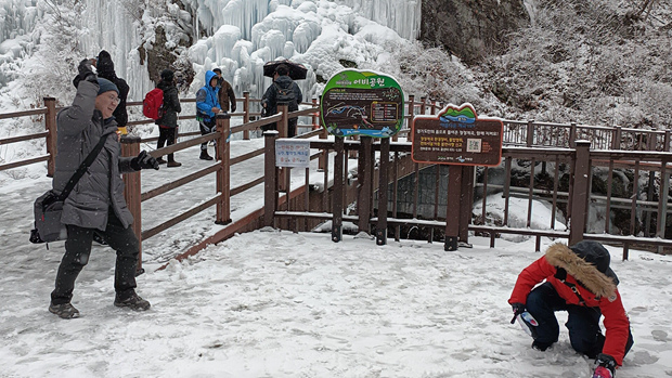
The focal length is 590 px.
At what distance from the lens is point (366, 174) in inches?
296

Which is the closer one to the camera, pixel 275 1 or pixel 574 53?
pixel 275 1

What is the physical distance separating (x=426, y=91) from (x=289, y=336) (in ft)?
79.3

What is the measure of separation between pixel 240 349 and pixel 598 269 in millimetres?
2515

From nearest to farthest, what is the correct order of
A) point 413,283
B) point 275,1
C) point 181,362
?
point 181,362 → point 413,283 → point 275,1

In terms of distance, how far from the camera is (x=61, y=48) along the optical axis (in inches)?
1318

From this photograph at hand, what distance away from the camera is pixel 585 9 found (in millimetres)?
30938

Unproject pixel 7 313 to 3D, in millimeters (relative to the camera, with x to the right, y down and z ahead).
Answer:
(-2667, 1011, 4816)

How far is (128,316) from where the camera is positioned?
479 centimetres

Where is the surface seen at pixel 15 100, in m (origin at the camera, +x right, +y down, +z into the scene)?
(-17.40, -4.83, 32.28)

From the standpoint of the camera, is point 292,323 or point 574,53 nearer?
point 292,323

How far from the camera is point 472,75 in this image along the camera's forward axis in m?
29.3

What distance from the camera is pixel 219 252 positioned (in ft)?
22.1

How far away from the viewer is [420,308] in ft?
17.1

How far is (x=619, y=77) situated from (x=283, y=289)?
1075 inches

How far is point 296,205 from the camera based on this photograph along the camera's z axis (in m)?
9.40

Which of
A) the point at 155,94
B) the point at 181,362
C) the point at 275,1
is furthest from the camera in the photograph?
the point at 275,1

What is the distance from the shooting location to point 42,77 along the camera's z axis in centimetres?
3189

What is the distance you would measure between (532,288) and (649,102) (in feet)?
83.3

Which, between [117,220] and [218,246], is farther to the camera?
[218,246]

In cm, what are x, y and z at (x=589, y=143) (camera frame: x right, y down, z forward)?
(293, -53, 687)

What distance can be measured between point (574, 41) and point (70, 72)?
26545 mm

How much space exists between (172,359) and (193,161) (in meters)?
8.72
